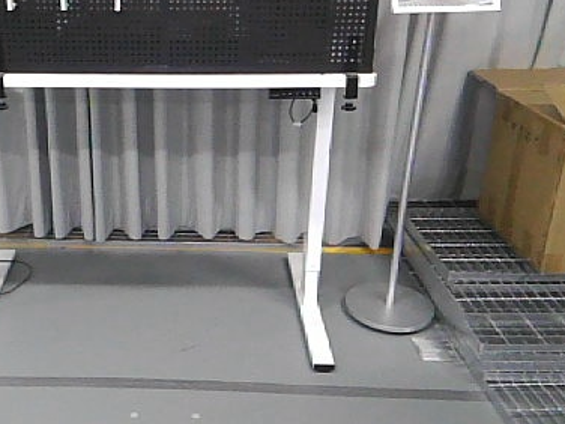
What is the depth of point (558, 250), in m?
2.137
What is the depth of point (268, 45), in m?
1.777
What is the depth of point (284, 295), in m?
2.442
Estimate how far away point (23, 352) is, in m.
2.184
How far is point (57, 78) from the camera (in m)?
1.802
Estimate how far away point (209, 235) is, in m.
2.755
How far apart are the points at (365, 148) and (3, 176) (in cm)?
130.9
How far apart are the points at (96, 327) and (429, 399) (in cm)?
99.2
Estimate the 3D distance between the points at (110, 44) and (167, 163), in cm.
89.1
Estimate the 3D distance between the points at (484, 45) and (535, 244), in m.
0.808
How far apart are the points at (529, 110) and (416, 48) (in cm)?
42.5
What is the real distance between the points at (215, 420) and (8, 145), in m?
1.322
